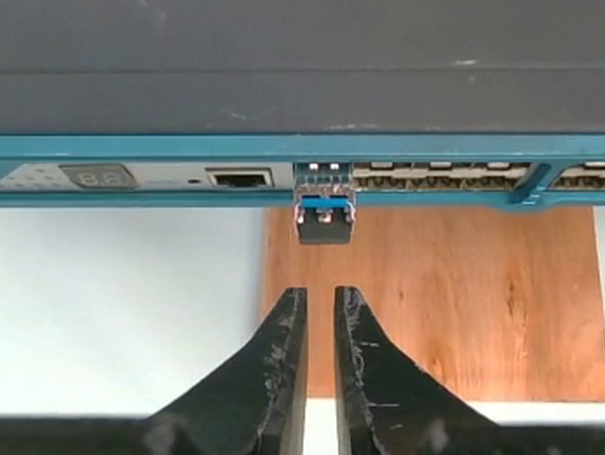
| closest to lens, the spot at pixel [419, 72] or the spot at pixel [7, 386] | spot at pixel [419, 72] |
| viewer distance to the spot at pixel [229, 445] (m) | 0.069 |
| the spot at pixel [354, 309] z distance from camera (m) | 0.127 |
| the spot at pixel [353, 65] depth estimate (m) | 0.157 |
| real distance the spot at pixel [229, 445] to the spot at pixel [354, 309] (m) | 0.061 |
